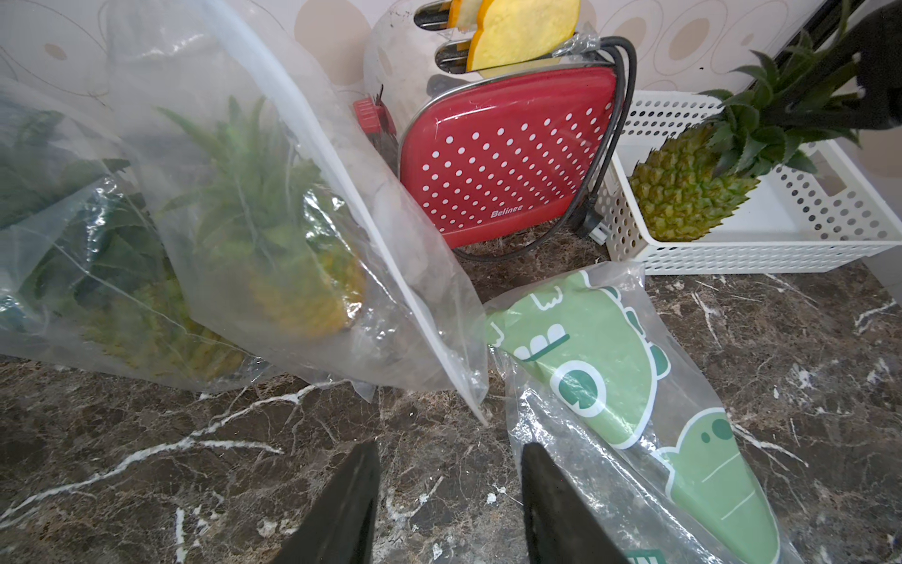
Input: Is the emptied zip-top bag at (600, 361) within a radius of 4 inches around the gripper fingertips?
1: No
2: Yes
Output: 1
